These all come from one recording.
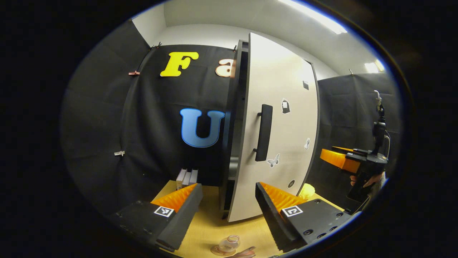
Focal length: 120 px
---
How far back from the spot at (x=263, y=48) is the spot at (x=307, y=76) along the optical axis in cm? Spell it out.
seven centimetres

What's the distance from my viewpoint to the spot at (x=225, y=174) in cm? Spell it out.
thirty-six centimetres

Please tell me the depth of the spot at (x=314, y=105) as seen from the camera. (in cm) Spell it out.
thirty-eight centimetres

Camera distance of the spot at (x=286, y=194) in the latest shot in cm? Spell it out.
ten centimetres

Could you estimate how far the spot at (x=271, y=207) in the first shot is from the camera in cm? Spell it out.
eight centimetres

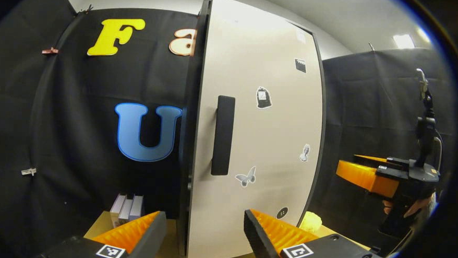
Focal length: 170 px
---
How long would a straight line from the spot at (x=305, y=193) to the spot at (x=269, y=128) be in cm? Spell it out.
twenty-seven centimetres

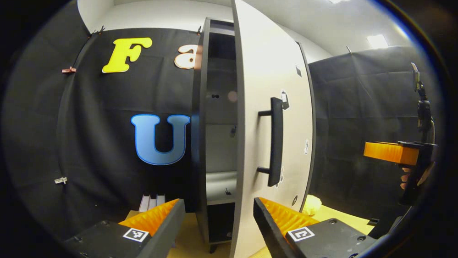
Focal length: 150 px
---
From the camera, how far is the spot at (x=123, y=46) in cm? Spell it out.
sixty-two centimetres

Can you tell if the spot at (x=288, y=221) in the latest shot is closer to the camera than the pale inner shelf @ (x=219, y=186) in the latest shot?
yep

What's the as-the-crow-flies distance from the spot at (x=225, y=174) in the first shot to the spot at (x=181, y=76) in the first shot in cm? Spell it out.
eighty-three centimetres

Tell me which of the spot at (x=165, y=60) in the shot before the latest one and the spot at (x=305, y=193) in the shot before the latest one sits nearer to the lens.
the spot at (x=305, y=193) in the shot before the latest one

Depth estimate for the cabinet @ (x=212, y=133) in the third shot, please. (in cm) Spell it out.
sixty-four centimetres

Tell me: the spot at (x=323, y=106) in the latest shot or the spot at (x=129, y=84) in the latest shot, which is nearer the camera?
the spot at (x=129, y=84) in the latest shot

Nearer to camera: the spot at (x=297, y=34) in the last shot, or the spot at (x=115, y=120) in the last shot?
the spot at (x=115, y=120) in the last shot

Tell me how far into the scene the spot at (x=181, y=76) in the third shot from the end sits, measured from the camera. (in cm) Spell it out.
seventy-five centimetres

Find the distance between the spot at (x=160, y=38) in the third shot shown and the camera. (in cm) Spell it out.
seventy-four centimetres

